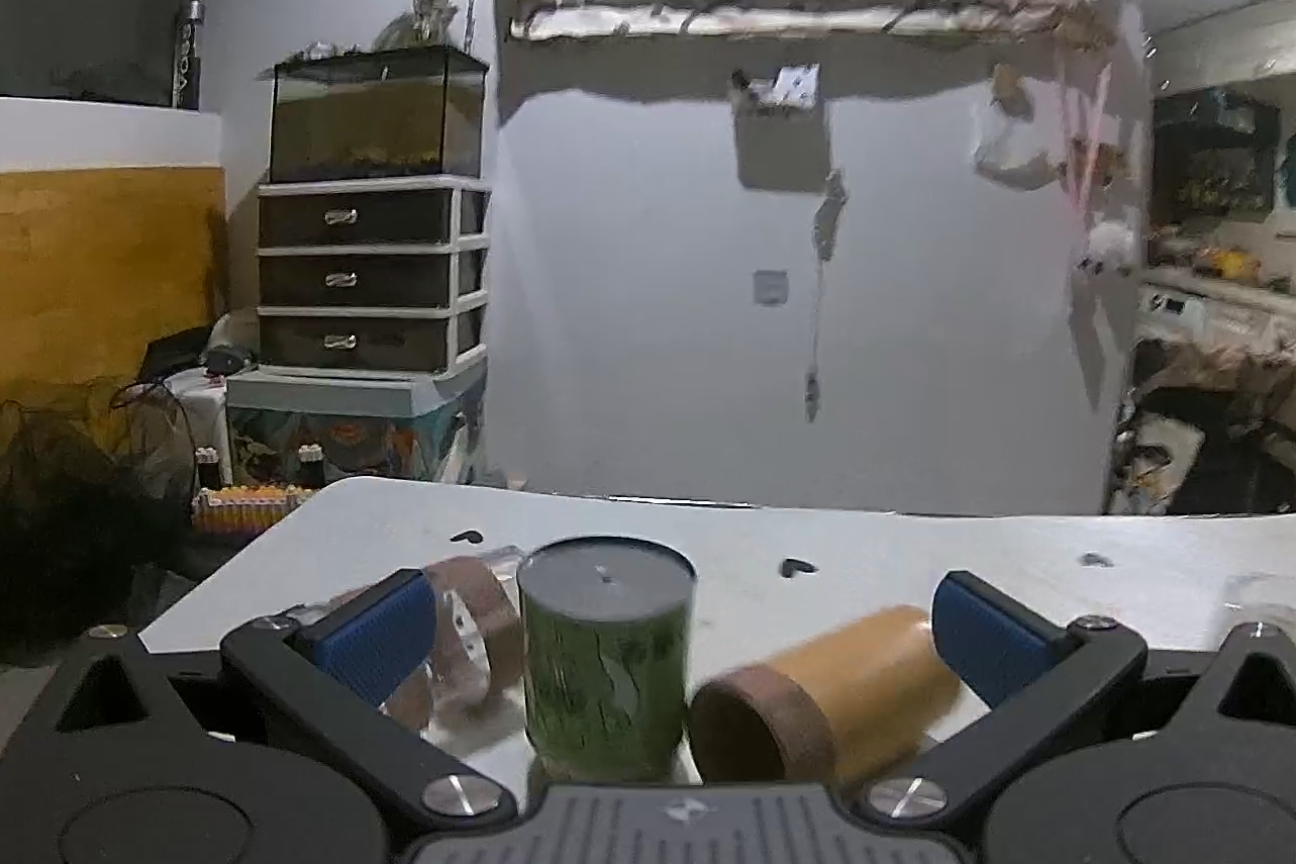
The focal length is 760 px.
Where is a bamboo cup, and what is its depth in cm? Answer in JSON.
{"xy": [823, 695], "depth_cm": 28.8}
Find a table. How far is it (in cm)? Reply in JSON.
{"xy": [889, 544], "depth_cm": 57.7}
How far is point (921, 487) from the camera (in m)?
1.252
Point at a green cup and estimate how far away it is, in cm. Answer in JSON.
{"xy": [608, 660], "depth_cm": 27.7}
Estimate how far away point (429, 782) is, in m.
0.063
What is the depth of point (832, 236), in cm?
116.9
